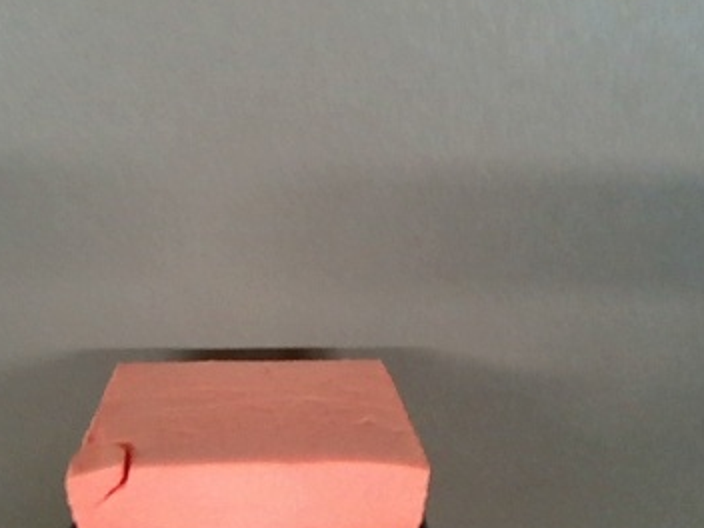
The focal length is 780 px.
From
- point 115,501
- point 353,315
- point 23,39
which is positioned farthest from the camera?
point 353,315

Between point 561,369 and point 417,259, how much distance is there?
5.2 cm

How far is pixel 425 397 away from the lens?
0.21 metres

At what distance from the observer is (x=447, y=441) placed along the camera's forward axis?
0.22 meters

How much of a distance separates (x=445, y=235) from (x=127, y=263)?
83 millimetres

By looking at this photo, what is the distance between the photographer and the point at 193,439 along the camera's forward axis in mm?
137

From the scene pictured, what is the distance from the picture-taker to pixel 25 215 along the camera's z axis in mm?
191

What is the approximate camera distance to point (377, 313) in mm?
208

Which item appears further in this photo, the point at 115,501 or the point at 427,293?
the point at 427,293

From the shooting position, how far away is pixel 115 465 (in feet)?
0.41

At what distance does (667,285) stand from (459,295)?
5.7cm

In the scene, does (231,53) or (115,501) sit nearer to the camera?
(115,501)

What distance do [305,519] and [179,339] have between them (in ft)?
0.27

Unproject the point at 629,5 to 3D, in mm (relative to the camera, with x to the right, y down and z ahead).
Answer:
(69, -65, 199)

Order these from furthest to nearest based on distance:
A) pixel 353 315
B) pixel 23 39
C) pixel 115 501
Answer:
pixel 353 315, pixel 23 39, pixel 115 501

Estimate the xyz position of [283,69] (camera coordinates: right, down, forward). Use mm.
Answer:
(-17, -48, 191)

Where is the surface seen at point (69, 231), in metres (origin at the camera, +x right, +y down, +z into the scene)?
(-0.072, -0.008, 0.193)

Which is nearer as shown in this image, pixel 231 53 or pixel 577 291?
pixel 231 53

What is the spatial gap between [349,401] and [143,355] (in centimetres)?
7.1

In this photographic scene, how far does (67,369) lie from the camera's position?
0.659ft

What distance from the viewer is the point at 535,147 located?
20.3cm

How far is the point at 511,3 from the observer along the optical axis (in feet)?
0.64

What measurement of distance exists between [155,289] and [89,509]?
8.0cm
